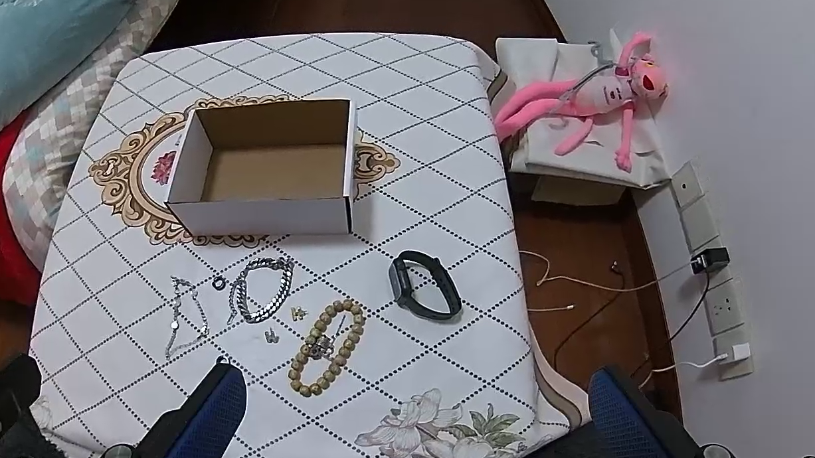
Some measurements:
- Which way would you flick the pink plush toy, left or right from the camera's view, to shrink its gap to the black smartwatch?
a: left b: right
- a
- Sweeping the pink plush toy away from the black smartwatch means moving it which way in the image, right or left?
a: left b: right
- b
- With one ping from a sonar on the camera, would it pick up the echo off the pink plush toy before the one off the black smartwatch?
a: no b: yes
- a
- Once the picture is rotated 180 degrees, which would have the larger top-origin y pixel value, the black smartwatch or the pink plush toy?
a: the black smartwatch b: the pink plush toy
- b
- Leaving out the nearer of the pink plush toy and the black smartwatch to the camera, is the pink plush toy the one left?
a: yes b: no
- a
